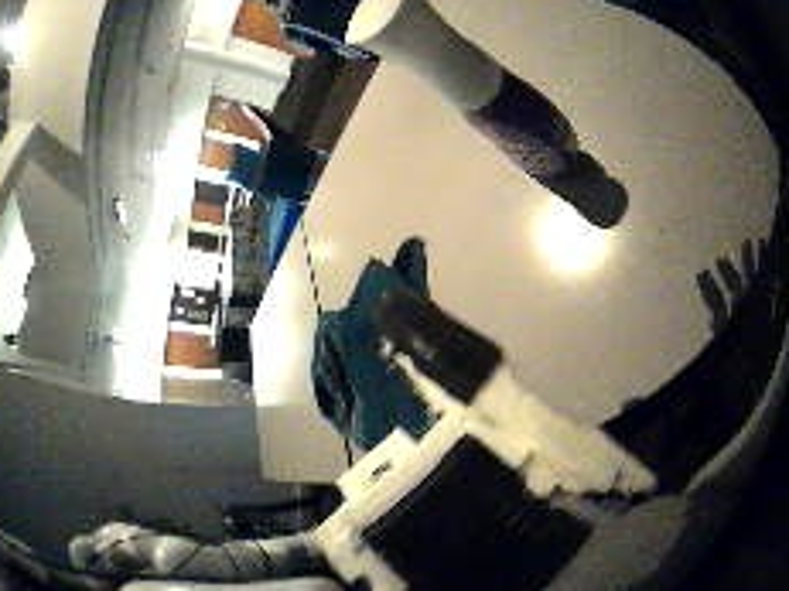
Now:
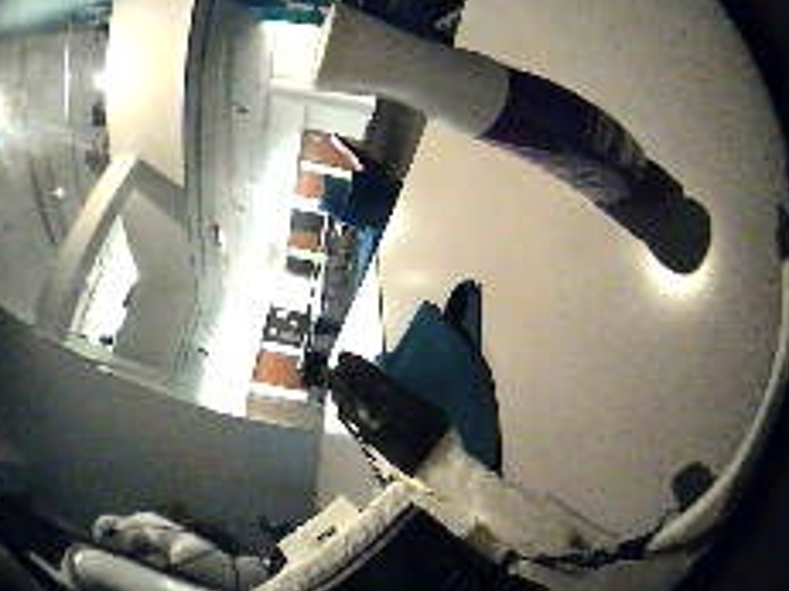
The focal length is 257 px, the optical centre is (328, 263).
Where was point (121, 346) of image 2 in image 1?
[26, 343]
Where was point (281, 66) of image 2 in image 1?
[197, 28]
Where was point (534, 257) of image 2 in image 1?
[475, 217]
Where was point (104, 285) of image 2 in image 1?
[1, 274]
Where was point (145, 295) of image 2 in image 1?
[43, 282]
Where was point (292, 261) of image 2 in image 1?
[196, 235]
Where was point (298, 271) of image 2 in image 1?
[204, 246]
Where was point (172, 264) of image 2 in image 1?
[70, 244]
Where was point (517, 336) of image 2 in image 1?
[462, 281]
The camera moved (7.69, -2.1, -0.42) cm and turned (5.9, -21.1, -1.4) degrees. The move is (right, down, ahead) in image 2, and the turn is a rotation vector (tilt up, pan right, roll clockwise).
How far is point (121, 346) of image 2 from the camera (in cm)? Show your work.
Same point in image 1: (26, 343)
Lens distortion: too large to triangulate
Depth ≈ 362.1 cm
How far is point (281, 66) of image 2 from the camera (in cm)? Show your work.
Same point in image 1: (197, 28)
Lens distortion: too large to triangulate
Depth ≈ 429.2 cm
